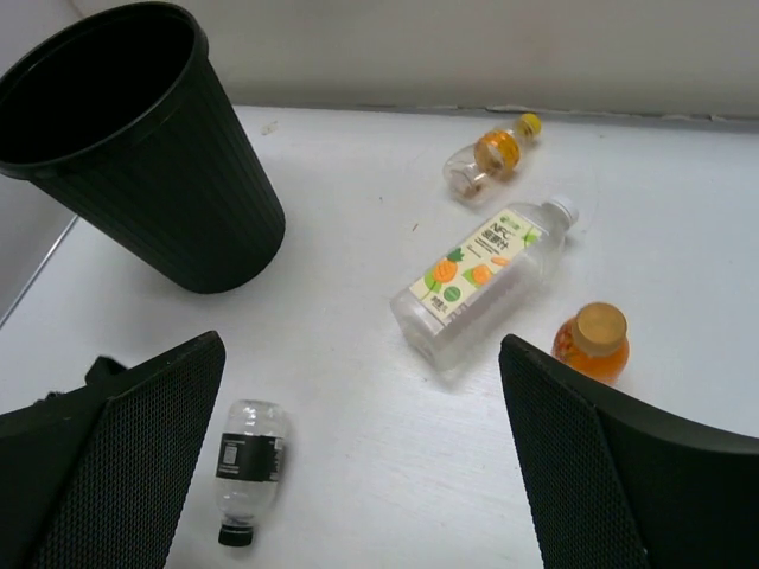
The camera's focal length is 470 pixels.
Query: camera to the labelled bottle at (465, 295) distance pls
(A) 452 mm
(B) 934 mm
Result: (A)
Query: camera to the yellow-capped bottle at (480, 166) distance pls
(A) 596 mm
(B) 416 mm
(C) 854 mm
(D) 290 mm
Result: (A)
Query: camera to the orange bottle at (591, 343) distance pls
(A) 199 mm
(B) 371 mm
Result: (B)
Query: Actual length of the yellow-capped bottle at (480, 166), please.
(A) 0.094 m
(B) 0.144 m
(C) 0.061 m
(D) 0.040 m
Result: (B)
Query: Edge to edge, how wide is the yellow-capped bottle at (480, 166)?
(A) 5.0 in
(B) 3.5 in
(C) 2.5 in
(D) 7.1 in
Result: (C)
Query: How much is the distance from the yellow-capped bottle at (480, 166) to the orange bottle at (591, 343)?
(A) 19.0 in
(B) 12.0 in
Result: (B)
